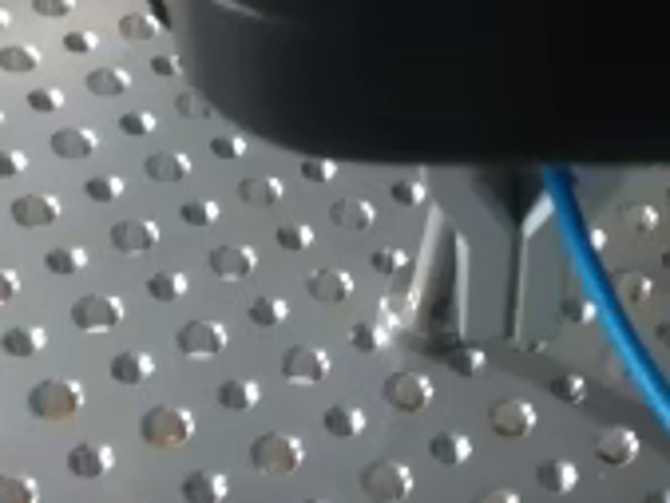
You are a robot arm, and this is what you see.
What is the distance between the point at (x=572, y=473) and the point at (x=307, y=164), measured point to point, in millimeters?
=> 89 mm
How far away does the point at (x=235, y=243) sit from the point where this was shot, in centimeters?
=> 24.4 cm
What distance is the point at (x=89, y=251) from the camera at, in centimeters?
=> 23.9 cm
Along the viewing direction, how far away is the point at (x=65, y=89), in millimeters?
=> 266 mm
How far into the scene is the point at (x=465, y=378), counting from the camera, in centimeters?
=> 22.9 cm
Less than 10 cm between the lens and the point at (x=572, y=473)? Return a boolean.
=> false
